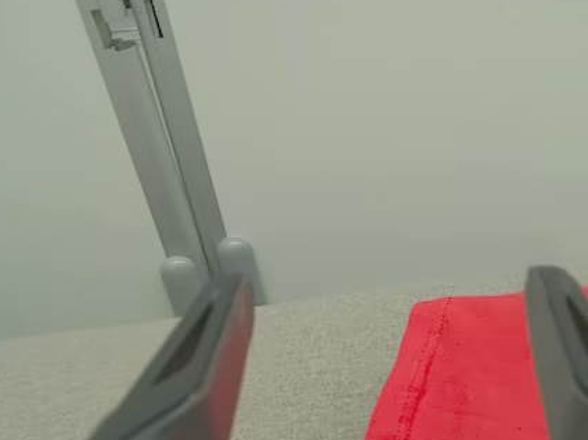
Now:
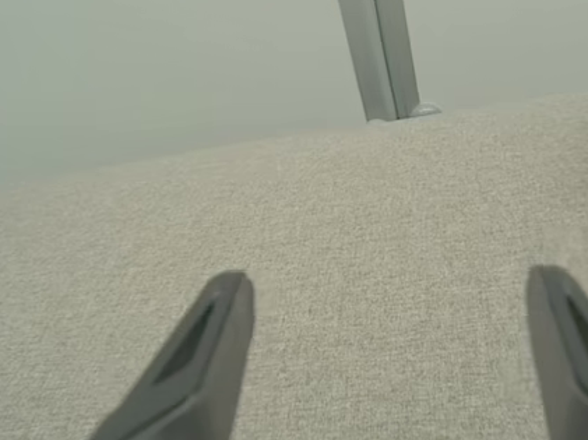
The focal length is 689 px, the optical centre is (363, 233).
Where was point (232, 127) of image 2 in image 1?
[10, 261]
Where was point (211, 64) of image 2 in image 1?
out of view
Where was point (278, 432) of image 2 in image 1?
out of view
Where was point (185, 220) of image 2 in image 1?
out of view
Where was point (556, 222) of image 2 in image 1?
out of view
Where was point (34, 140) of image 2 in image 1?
out of view
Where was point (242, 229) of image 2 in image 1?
out of view
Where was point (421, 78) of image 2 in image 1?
[224, 211]
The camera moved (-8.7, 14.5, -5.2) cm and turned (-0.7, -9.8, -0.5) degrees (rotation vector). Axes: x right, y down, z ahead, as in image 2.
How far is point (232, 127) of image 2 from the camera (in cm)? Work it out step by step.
Match in image 1: (10, 261)
Lens distortion: small
With the camera's turn undone = (10, 261) rotated by (0.7, 9.8, 0.5) degrees = (148, 249)
Shift in y = 249 - 127 = 122 px
Pixels from centre = 249 - 233 = 16 px
Depth = (focal length * move down - pixels from centre * move ahead) / shift = (689 * 14.5 - 16 * (-5.2)) / 122 = (9990.5 - (-83.2)) / 122 = 10073.7 / 122 = 82.6 cm
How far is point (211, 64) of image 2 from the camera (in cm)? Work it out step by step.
Match in image 1: out of view, so can't triangulate
Estimated depth ≈ 78.4 cm
